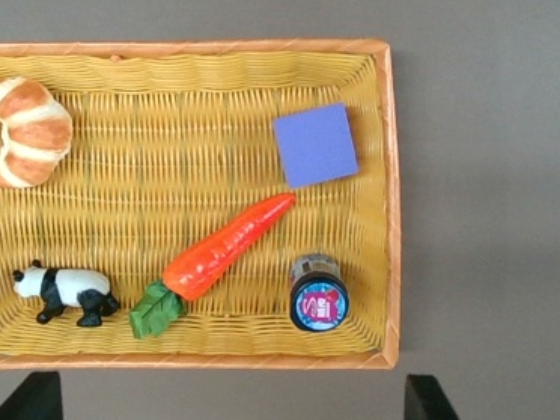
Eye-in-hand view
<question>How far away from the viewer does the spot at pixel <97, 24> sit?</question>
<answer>53.4 centimetres.</answer>
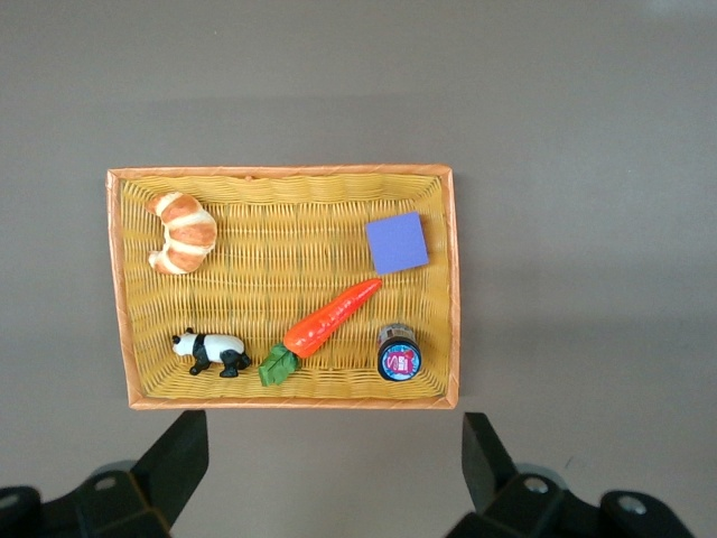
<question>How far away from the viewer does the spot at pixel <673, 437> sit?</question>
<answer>58.1 centimetres.</answer>
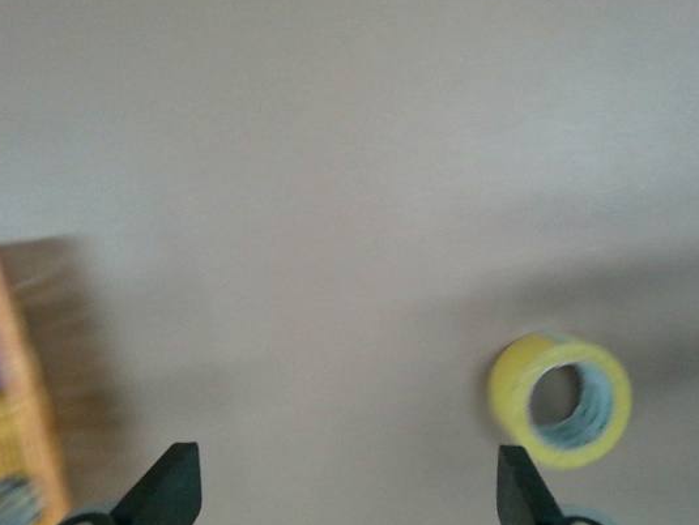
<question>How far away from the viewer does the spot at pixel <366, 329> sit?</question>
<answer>44.3 centimetres.</answer>
